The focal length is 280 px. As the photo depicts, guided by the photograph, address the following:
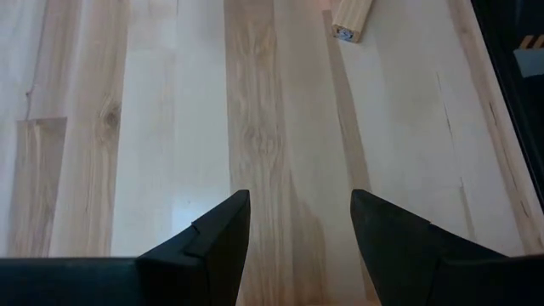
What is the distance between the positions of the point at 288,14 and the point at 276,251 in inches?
8.13

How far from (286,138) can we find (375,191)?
0.263 feet

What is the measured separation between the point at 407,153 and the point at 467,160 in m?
0.05

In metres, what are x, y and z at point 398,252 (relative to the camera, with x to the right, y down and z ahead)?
(0.033, 0.026, 0.073)

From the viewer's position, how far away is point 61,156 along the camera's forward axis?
0.698 ft

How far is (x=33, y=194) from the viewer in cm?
20.4

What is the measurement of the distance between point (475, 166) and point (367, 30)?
0.485 feet

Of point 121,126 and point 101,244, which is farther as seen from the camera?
point 121,126

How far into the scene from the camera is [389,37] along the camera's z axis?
9.76 inches

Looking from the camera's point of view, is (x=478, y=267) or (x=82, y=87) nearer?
(x=478, y=267)

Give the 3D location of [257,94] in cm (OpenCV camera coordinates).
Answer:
(-1.4, -5.1, 23.0)

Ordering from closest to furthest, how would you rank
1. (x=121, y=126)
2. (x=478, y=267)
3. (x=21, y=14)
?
(x=478, y=267) < (x=121, y=126) < (x=21, y=14)

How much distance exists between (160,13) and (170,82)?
74 mm

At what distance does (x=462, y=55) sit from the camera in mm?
244

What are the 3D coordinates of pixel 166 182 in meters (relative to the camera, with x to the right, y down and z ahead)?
(-0.082, 0.020, 0.209)

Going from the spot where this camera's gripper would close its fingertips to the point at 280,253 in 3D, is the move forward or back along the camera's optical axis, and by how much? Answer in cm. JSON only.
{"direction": "forward", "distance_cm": 8.7}

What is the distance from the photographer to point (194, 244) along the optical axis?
0.209 ft

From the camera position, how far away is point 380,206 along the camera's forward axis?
0.09 m

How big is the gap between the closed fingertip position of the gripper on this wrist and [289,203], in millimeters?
98

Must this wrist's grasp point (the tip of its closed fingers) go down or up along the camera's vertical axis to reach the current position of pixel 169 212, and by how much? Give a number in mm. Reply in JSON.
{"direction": "down", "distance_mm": 22}

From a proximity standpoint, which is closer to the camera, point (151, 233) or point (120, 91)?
point (151, 233)

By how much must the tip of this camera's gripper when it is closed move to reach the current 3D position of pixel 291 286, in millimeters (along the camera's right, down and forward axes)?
(2, 72, 81)

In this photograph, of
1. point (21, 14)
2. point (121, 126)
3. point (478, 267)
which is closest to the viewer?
point (478, 267)

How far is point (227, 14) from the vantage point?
25.2cm

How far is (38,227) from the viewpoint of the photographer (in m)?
0.20

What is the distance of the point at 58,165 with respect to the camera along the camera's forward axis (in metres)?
0.21

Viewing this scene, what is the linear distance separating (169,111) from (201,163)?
0.172ft
